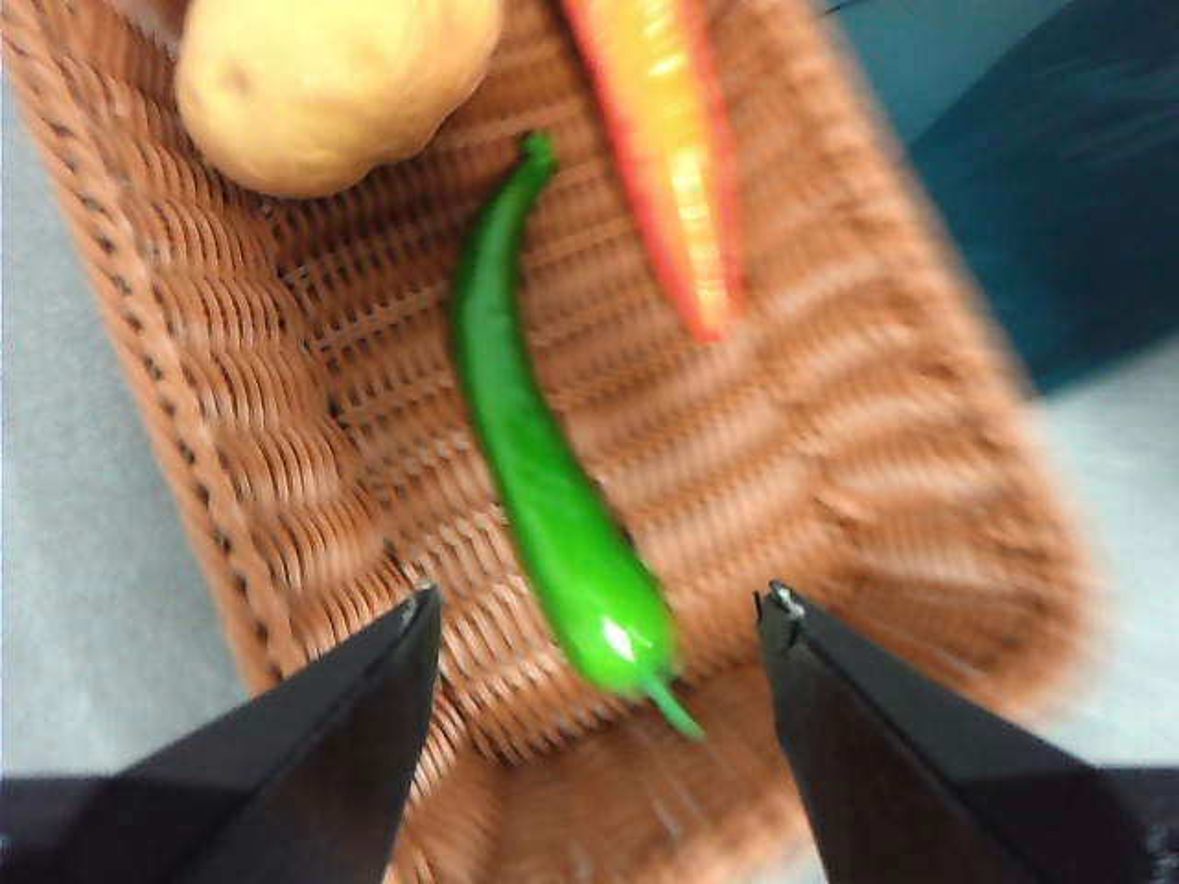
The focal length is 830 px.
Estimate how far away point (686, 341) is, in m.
0.259
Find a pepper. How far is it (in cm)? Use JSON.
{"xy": [544, 463], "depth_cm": 21.9}
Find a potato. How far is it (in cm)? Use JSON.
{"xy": [323, 81], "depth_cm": 20.7}
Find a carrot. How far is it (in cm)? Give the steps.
Position in the image: (675, 148)
Edges: (620, 176), (733, 139)
Size in pixels = √((733 - 620)² + (176 - 139)²) = 119 px
Actual size ≈ 3.4 cm
Depth = focal length × actual size / size in pixels = 830 × 3.4 / 119 = 23.7 cm
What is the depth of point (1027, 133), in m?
0.287
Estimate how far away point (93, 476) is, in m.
0.245
